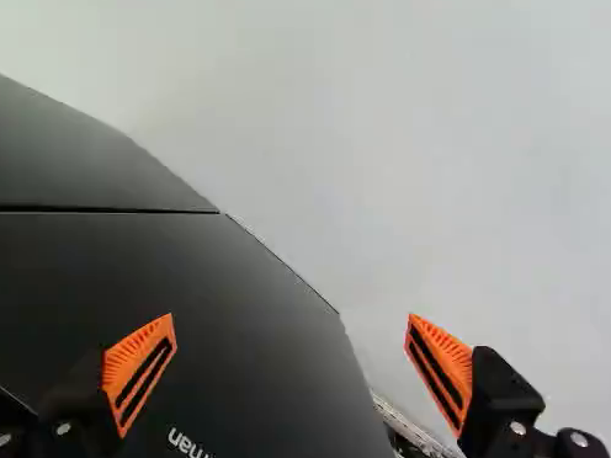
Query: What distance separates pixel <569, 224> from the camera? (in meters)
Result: Pixel <569, 224> sits about 0.914 m away.
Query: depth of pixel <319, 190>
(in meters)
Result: 0.894 m, roughly.
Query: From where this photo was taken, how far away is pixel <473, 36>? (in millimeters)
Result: Looks like 888 mm.
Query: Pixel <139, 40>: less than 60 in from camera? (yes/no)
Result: yes
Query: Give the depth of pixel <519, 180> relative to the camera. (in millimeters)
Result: Estimated at 906 mm.
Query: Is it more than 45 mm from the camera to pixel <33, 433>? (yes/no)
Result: yes
